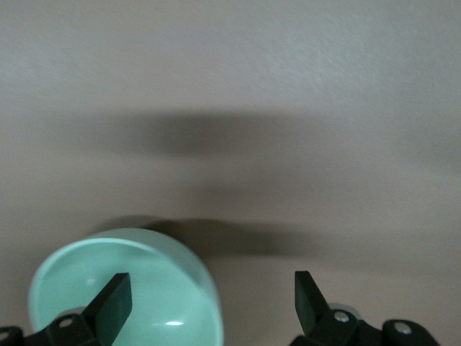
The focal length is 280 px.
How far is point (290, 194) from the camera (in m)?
0.206
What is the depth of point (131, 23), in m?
0.186
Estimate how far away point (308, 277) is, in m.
0.139
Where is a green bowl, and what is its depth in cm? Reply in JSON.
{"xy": [176, 310], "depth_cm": 23.3}
